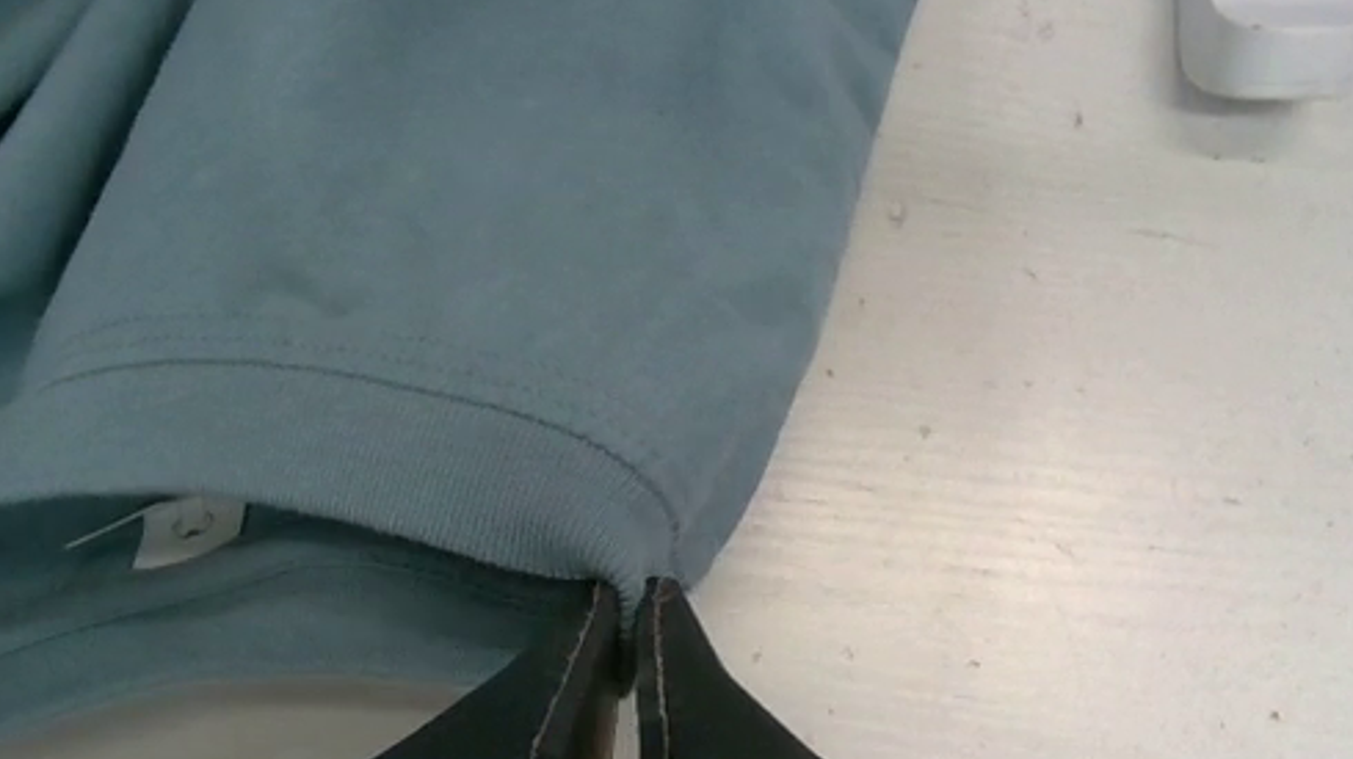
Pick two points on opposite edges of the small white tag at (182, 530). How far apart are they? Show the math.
Actual size ≈ 1.9 cm
Edge pixels: (141, 539), (244, 517)
Size in the image = √((244 - 141)² + (539 - 517)²) = 105 px
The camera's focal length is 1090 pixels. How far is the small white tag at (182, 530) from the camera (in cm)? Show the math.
Distance from the camera = focal length × actual size / size in the image = 1090 × 1.9 / 105 = 19.7 cm
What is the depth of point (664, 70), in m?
0.199
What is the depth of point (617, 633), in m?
0.149
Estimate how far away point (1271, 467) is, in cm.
23.1
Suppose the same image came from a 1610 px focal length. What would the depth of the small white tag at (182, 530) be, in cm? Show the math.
Distance from the camera = focal length × actual size / size in the image = 1610 × 1.9 / 105 = 29.1 cm
